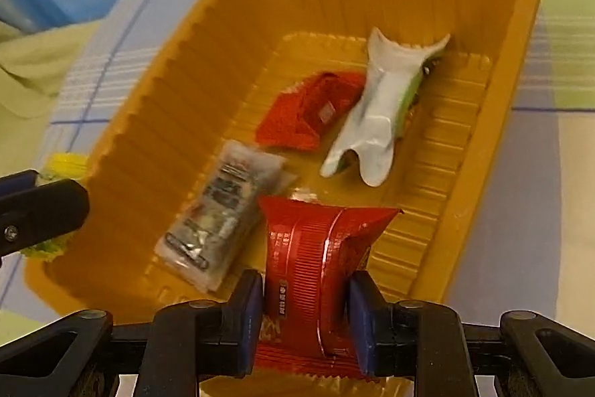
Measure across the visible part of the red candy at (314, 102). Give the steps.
Actual size ~ 5.9 cm
Endpoints: (278, 148), (339, 72)
Size in the image = sqrt((339 - 278)**2 + (148 - 72)**2) = 97 px
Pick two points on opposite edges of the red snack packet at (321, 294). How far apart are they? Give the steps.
Actual size ~ 5.1 cm
Endpoints: (313, 375), (331, 206)
Size in the image = sqrt((331 - 313)**2 + (375 - 206)**2) = 170 px
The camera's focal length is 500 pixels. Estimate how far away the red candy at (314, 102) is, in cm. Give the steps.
Depth = focal length * actual size / size in the image = 500 * 5.9 / 97 = 30.4 cm
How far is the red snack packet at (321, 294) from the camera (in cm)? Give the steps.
Depth = focal length * actual size / size in the image = 500 * 5.1 / 170 = 15.0 cm
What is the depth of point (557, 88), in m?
0.267
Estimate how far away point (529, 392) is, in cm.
6.7
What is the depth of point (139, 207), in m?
0.293
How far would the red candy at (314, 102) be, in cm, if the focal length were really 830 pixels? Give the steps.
Depth = focal length * actual size / size in the image = 830 * 5.9 / 97 = 50.5 cm
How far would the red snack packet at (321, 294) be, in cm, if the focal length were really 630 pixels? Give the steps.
Depth = focal length * actual size / size in the image = 630 * 5.1 / 170 = 18.9 cm
